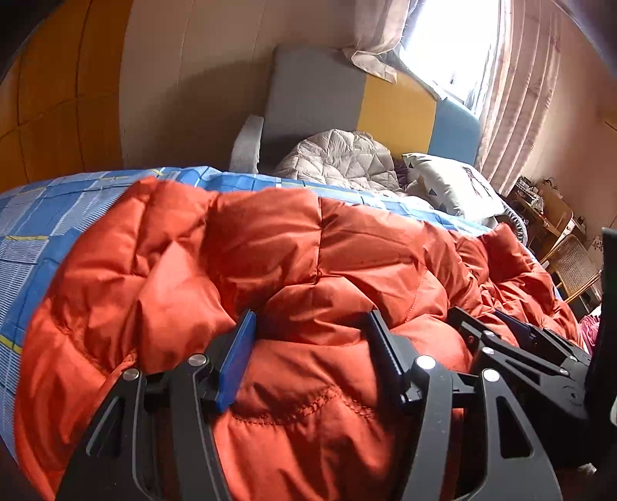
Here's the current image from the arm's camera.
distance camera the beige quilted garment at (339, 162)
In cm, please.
I'd estimate 71.1 cm.

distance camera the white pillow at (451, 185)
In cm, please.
I'd estimate 66.0 cm.

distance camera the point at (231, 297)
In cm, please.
I'd estimate 12.0 cm.

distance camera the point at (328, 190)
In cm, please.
I'd estimate 36.7 cm.

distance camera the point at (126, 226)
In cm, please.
I'd estimate 11.0 cm.

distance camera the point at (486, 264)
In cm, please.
I'd estimate 21.0 cm.

